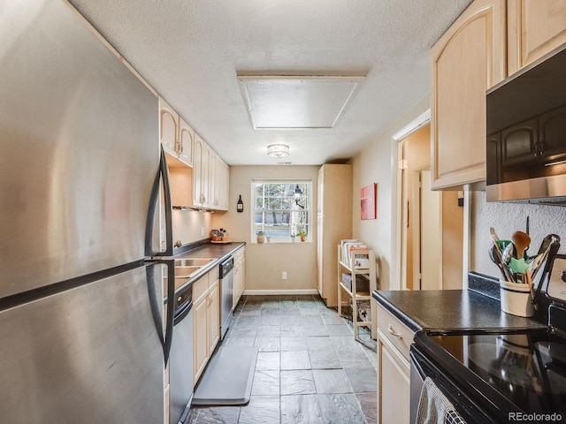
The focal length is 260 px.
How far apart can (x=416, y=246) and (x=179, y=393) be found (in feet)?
9.05

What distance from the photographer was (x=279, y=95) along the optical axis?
1907 mm

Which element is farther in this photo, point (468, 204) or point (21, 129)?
point (468, 204)

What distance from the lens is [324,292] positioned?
13.0 feet

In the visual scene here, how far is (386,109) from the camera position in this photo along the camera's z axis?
7.23ft

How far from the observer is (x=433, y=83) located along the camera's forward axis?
136cm

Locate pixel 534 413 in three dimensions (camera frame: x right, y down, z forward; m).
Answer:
(0.53, 0.42, 0.55)

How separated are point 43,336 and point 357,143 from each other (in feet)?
10.6

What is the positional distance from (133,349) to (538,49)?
1590 mm

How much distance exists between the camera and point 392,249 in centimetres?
258

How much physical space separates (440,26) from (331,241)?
3028mm

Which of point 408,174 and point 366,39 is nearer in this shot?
point 366,39

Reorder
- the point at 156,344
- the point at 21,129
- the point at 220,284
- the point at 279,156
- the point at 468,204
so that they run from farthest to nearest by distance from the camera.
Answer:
the point at 279,156 > the point at 220,284 > the point at 468,204 > the point at 156,344 > the point at 21,129

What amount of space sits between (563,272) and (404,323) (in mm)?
591

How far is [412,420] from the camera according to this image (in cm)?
97

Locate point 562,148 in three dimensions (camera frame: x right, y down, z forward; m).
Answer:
(0.74, -0.17, 0.69)

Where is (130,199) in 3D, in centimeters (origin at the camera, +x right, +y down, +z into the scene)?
(-48, -4, 82)

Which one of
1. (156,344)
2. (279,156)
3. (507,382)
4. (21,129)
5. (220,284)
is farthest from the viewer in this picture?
(279,156)

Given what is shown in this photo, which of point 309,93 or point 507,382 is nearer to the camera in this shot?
point 507,382

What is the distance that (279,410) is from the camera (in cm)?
182

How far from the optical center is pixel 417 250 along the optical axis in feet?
10.2

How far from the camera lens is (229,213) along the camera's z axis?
464 cm

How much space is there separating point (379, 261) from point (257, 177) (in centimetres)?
260
